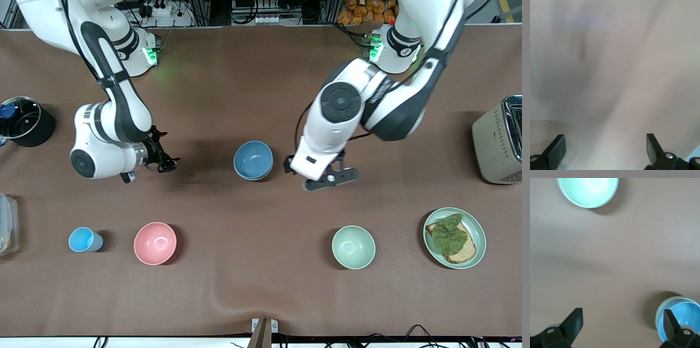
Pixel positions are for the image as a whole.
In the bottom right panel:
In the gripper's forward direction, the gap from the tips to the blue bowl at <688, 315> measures 22.7 centimetres.
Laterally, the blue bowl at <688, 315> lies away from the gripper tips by 17.5 centimetres to the right.
